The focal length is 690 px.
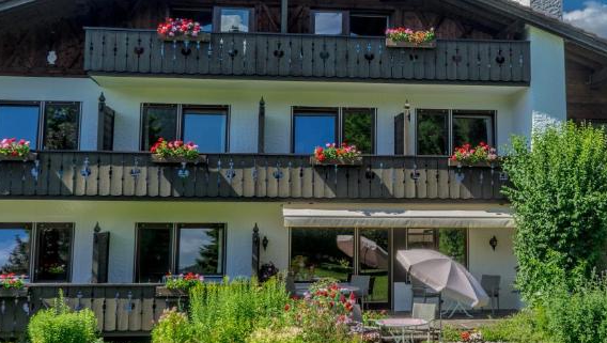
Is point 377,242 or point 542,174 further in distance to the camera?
point 377,242

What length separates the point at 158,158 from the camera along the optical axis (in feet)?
58.3

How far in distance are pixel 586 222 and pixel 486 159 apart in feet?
10.8

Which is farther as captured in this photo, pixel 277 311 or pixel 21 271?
pixel 21 271

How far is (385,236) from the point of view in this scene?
19512 millimetres

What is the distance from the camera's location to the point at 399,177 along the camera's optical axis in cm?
1816

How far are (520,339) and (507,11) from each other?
355 inches

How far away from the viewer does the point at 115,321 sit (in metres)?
16.1

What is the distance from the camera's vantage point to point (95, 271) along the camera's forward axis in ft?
58.6

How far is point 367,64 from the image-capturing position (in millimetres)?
18499

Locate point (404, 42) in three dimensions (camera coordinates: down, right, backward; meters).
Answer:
(-3.52, 2.75, -18.37)

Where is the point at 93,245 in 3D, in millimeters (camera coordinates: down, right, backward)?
(1915, -5473, -18814)

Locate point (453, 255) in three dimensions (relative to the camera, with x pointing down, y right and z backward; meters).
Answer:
(2.42, 4.31, -19.50)

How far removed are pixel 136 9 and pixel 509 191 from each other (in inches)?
456

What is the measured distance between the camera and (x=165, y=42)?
60.2 feet

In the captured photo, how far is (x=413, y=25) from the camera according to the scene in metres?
20.0

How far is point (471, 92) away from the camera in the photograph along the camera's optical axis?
64.7ft

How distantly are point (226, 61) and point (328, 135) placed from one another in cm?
371

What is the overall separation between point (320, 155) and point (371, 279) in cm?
401

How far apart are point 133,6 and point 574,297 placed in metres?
14.1

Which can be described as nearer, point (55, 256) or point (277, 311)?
point (277, 311)
